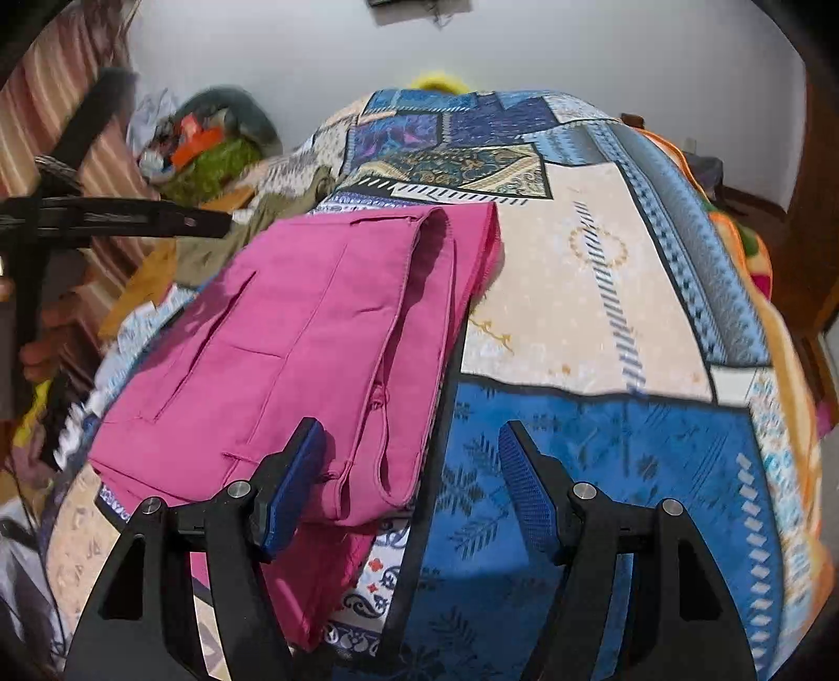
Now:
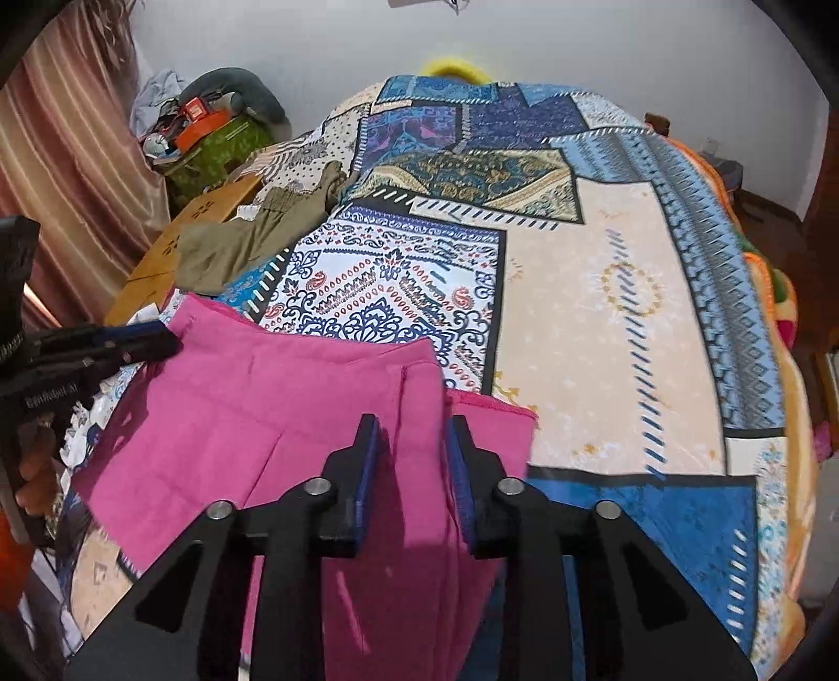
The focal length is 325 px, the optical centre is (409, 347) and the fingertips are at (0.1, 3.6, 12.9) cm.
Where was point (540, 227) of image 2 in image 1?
[511, 203]
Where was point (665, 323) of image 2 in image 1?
[633, 272]
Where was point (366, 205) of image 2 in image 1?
[352, 191]
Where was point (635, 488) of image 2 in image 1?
[617, 405]
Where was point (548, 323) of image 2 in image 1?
[518, 275]
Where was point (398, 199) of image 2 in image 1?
[381, 186]
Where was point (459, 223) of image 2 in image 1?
[436, 202]
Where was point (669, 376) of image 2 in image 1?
[641, 313]
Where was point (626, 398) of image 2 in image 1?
[599, 330]
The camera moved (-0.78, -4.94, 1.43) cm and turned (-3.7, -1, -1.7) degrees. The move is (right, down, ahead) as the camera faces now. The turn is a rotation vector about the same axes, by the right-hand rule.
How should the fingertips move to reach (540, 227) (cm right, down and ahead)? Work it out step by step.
Same point in image 1: (511, 203)
Lens distortion: too large to triangulate
Depth: about 26.0 cm
Right of the camera: about 11.8 cm
Down from the camera: about -10.8 cm
From the fingertips = (right, down, depth) - fingertips = (11.8, -10.8, 26.0) - (0.1, 3.6, 12.9) = (11.7, -14.4, 13.1) cm
Would the fingertips close on that exact spot? no
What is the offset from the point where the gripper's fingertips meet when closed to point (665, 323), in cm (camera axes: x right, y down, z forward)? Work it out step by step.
Same point in image 1: (633, 272)
Lens distortion: too large to triangulate
Depth: about 18.5 cm
Right of the camera: about 19.0 cm
Down from the camera: about -1.8 cm
From the fingertips = (right, down, depth) - fingertips = (19.0, -1.8, 18.5) - (0.1, 3.6, 12.9) = (18.9, -5.4, 5.6) cm
Would the fingertips close on that exact spot? no
